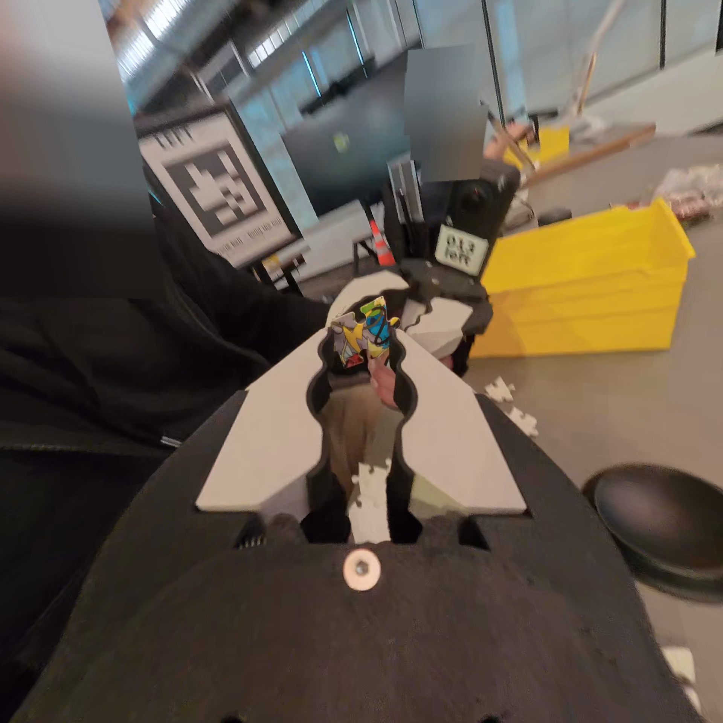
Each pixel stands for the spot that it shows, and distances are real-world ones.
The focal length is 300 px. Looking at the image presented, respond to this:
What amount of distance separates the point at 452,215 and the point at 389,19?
5.108 metres

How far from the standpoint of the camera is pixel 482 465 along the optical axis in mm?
72

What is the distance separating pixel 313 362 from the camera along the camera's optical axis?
0.352 feet

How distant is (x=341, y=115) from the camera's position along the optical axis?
310.5 cm

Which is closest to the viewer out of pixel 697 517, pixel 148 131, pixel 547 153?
pixel 697 517

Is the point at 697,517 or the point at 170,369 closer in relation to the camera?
the point at 697,517

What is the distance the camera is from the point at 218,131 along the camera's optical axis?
645 mm

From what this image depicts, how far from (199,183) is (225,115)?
15.7cm

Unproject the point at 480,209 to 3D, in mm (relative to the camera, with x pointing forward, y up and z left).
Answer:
(217, 109, -85)

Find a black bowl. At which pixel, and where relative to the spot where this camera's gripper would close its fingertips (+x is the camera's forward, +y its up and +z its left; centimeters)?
(665, 520), offset (3.8, -11.5, -19.0)

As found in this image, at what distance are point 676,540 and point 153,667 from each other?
266 mm

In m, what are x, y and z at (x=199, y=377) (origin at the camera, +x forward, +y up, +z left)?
(0.293, -0.015, 0.156)

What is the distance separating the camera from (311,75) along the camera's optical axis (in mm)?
4003

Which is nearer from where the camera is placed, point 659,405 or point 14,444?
point 14,444

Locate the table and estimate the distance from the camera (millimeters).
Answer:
(588, 411), 293 millimeters

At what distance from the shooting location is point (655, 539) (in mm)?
185

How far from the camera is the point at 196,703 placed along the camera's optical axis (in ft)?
0.122

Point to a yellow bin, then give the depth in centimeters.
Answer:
(579,281), 31.0 centimeters

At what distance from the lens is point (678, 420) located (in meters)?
0.252

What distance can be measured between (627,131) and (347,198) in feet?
8.921
